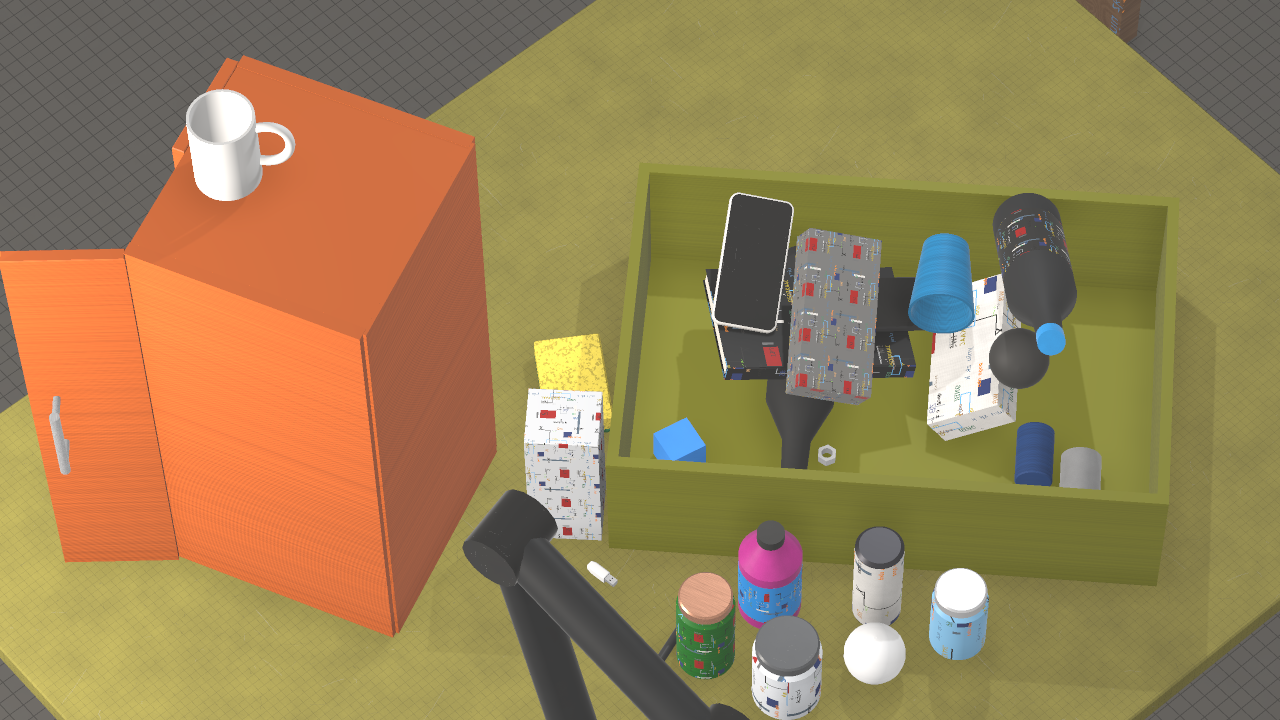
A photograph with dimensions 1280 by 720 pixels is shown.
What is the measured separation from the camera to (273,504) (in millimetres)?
5058

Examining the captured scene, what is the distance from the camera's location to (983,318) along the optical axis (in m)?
5.323

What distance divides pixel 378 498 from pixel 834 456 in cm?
59.5

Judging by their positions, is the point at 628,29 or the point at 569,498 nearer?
the point at 569,498

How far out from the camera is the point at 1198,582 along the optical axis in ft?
17.108

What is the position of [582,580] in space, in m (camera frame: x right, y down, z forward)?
(-0.055, 0.209, 4.541)

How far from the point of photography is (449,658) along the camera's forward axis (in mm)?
5174

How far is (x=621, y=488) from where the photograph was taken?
5.143 m

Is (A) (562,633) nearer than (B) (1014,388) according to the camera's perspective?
Yes

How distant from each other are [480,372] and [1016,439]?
0.619m

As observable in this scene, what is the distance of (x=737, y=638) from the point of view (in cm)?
518.3

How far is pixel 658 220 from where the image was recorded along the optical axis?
17.700 ft

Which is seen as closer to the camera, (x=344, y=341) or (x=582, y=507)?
(x=344, y=341)

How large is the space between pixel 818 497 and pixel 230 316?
72.0 centimetres

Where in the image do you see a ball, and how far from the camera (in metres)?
(1018, 359), 5.212 metres

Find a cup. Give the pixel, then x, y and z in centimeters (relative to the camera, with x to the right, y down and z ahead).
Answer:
[943,286], at (33.3, -8.1, 524.8)

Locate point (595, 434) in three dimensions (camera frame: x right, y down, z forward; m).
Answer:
(-0.047, 0.079, 5.100)

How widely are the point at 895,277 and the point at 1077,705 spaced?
535mm

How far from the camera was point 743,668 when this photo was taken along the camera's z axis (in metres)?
5.163
